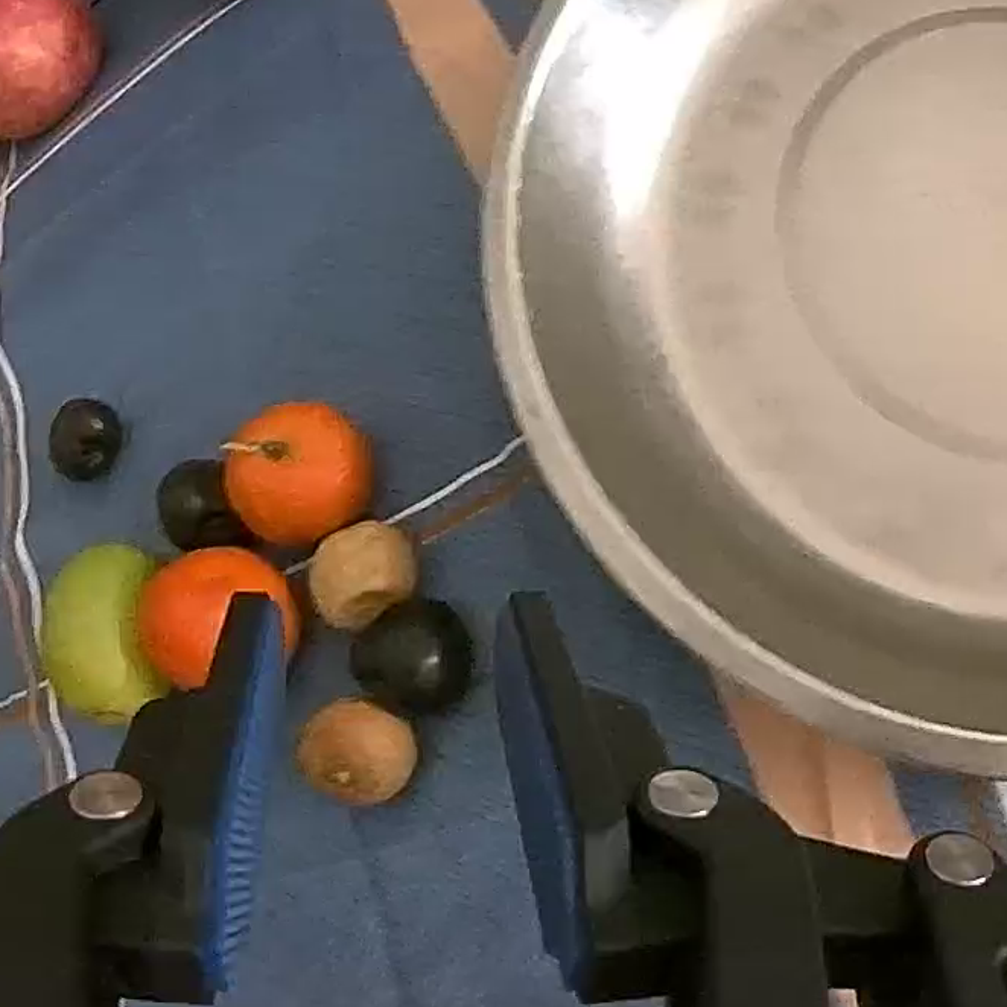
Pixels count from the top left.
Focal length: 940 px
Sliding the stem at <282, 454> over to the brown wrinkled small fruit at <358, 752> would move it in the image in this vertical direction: down.
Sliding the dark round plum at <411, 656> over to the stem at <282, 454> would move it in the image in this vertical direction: up.
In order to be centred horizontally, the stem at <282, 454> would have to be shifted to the right.
